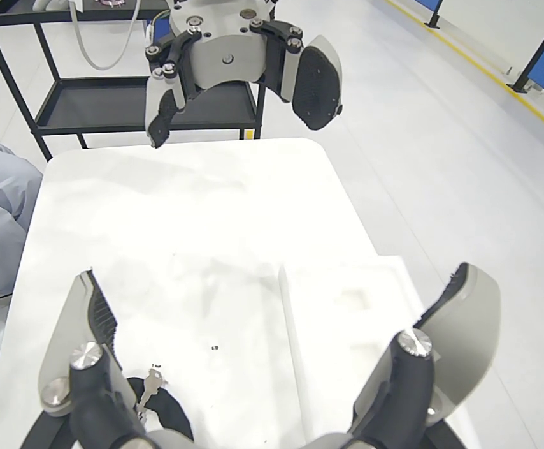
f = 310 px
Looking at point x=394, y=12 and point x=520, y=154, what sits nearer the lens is point x=520, y=154.
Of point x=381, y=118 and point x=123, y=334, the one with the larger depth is point x=381, y=118.
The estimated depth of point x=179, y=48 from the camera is 0.22 m.
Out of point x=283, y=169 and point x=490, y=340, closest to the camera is point x=490, y=340.
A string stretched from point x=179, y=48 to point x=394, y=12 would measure 4.95 m.
